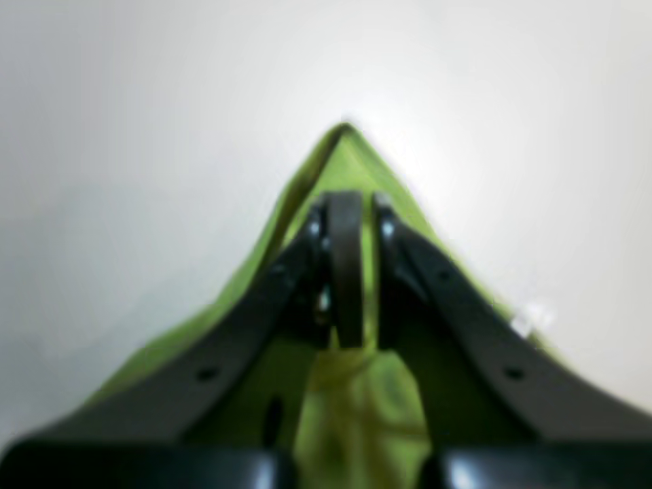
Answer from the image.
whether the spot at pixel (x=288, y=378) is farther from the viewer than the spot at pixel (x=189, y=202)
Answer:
nope
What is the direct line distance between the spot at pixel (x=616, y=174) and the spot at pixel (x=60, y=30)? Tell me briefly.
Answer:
It's about 37.4 cm.
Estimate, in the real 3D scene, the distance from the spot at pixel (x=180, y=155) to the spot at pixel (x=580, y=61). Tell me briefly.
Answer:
Estimated: 26.3 cm.
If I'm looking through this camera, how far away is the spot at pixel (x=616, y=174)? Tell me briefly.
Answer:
20.3 cm from the camera.
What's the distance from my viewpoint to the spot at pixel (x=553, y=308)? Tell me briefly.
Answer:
18.4 cm from the camera.
